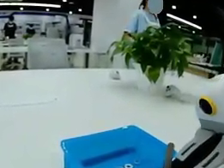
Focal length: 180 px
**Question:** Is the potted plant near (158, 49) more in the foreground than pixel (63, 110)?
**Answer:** nope

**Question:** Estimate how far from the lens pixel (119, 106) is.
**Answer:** 0.626 metres

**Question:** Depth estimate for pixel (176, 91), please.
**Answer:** 0.808 metres

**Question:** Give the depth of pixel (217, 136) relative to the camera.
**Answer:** 0.200 metres

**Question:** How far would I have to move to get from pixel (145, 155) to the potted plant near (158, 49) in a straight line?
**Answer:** 0.487 metres

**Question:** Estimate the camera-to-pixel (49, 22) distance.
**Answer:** 4.852 metres

